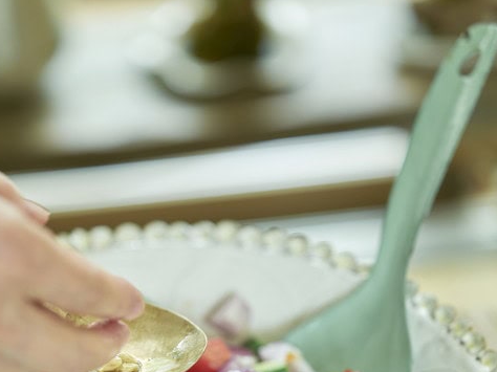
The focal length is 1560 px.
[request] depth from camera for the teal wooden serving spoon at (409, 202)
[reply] 823 mm
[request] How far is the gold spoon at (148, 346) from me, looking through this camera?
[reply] 737 mm
